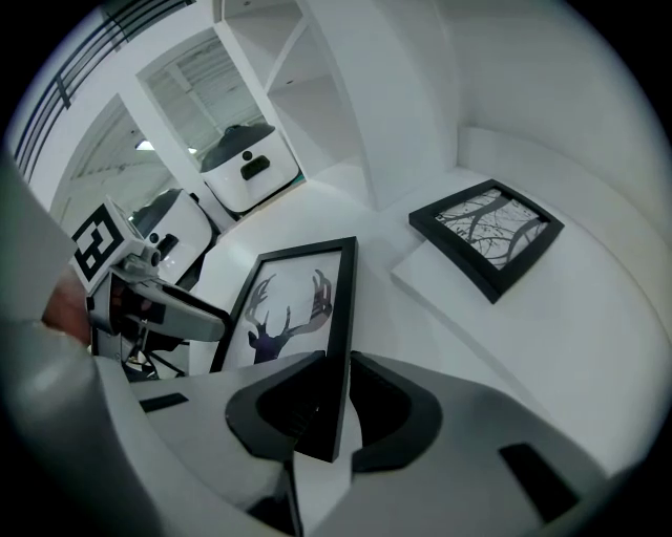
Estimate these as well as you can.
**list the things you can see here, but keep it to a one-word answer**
frames

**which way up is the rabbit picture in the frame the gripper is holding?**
it's not a rabbit, the picture shows a deer's head with antlers.

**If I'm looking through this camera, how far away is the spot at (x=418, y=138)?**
Close to 17.0 centimetres.

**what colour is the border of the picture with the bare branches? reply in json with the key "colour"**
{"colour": "black"}

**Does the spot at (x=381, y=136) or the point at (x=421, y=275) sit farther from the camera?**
Looks like the spot at (x=381, y=136).

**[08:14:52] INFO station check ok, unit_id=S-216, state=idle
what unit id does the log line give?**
it's S-216

